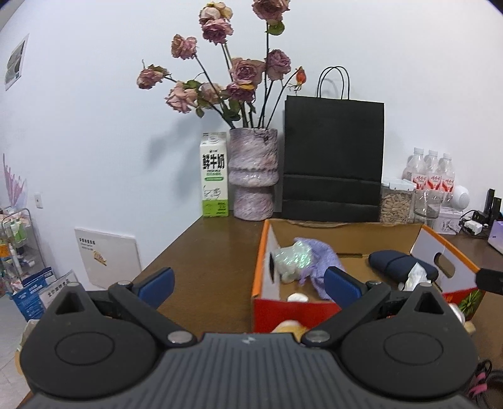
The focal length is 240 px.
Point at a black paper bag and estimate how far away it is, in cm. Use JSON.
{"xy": [334, 139], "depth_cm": 53.4}
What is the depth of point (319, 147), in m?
0.55
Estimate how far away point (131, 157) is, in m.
0.78
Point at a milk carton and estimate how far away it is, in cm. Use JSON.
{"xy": [213, 152], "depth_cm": 61.4}
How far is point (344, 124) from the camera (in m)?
0.52
